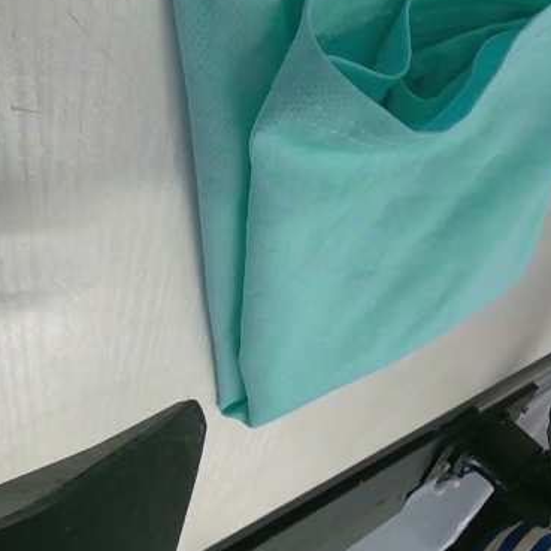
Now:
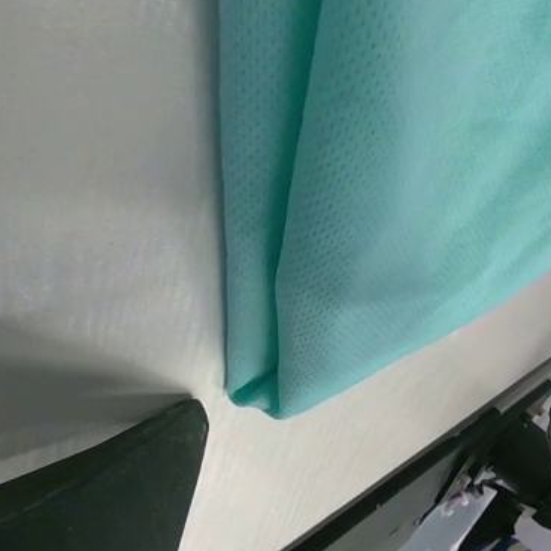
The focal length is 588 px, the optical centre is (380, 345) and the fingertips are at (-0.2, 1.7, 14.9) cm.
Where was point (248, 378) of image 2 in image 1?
[231, 400]
